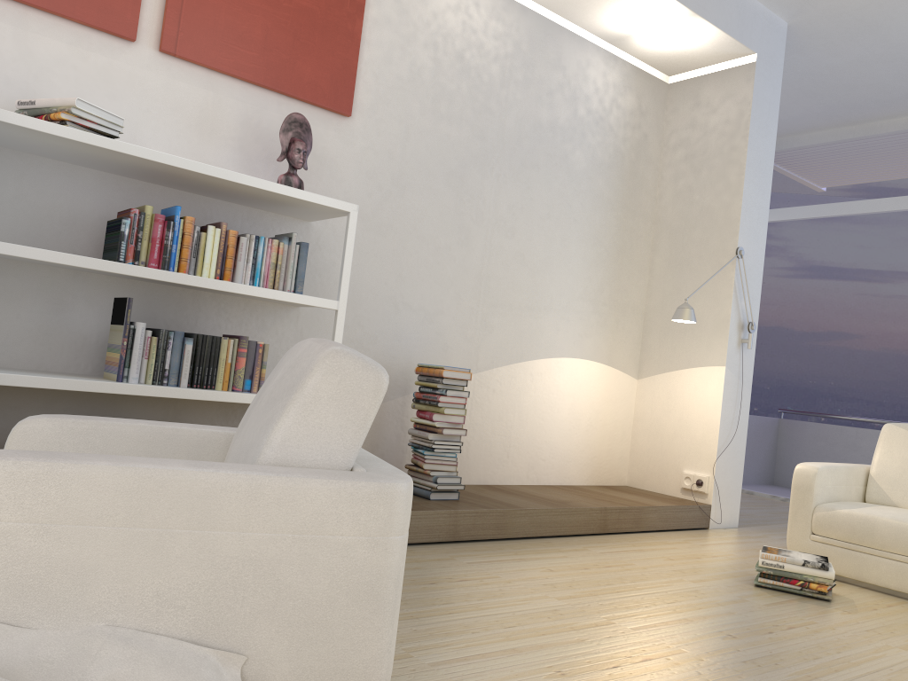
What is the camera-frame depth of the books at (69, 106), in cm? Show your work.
Opposite edges: (16, 103), (122, 118)
True size across the view ≈ 42.9 cm
Size in the image = sqrt((122 - 16)^2 + (118 - 103)^2) = 107 px
Focal length ≈ 790 px
Distance from the camera = focal length * true size / size in the image = 790 * 42.9 / 107 = 316.7 cm
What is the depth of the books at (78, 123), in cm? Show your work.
Opposite edges: (38, 115), (119, 136)
True size across the view ≈ 33.1 cm
Size in the image = sqrt((119 - 38)^2 + (136 - 115)^2) = 84 px
Distance from the camera = focal length * true size / size in the image = 790 * 33.1 / 84 = 311.3 cm
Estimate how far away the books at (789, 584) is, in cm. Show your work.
Opposite edges: (755, 578), (832, 594)
True size across the view ≈ 36.9 cm
Size in the image = sqrt((832 - 755)^2 + (594 - 578)^2) = 79 px
Distance from the camera = focal length * true size / size in the image = 790 * 36.9 / 79 = 369.0 cm
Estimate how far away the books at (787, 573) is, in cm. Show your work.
Opposite edges: (755, 567), (835, 576)
True size across the view ≈ 37.8 cm
Size in the image = sqrt((835 - 755)^2 + (576 - 567)^2) = 81 px
Distance from the camera = focal length * true size / size in the image = 790 * 37.8 / 81 = 368.7 cm
